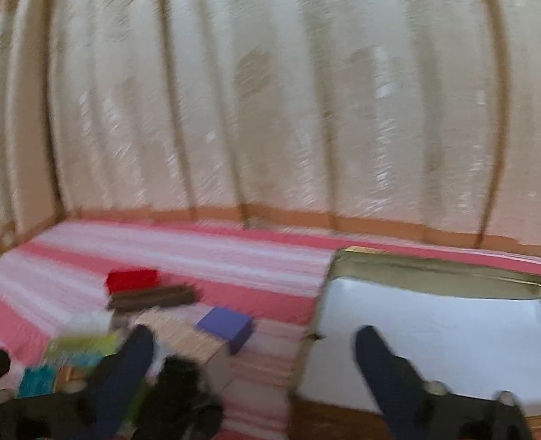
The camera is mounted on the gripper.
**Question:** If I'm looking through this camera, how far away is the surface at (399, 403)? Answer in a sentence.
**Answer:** From the viewpoint of this photo, the surface at (399, 403) is 6.3 centimetres away.

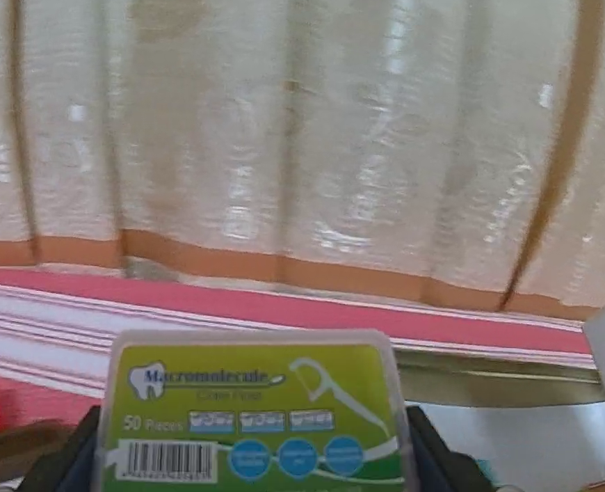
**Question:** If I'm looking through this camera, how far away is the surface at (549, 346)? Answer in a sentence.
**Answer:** From the viewpoint of this photo, the surface at (549, 346) is 41.6 centimetres away.

